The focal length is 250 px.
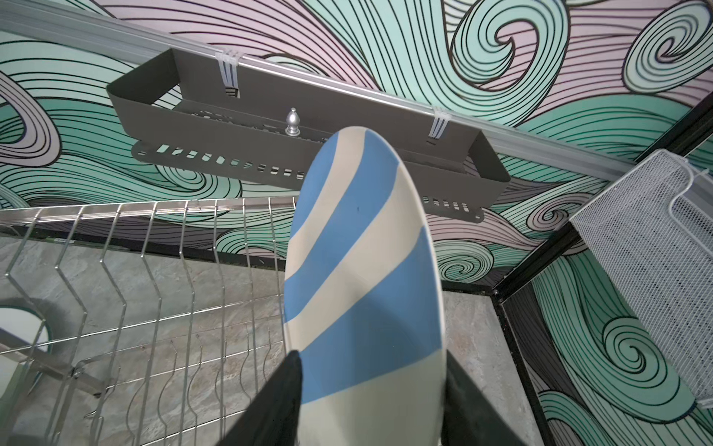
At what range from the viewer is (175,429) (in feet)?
1.192

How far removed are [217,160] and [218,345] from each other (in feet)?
1.151

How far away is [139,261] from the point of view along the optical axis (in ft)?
1.660

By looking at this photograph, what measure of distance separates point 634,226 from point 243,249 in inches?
28.27

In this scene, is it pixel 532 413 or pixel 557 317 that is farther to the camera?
pixel 557 317

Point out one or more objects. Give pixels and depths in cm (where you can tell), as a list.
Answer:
- striped plate (362,270)
- black tray (238,115): 33.3 cm

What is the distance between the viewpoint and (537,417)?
1.673ft

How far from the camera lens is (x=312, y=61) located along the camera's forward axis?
33.1 centimetres

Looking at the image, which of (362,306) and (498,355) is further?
(498,355)

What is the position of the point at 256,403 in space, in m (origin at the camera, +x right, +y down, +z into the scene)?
(-0.030, 0.046, 0.067)

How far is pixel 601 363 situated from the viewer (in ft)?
1.534

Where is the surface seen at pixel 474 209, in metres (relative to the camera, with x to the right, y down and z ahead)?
(0.128, -0.011, 0.299)

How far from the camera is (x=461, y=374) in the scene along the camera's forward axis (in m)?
0.078

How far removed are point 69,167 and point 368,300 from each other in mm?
614

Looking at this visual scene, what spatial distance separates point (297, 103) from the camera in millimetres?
328

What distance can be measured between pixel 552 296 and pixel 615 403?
194 millimetres

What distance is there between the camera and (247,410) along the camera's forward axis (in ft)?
0.214

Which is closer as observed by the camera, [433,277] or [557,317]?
[433,277]
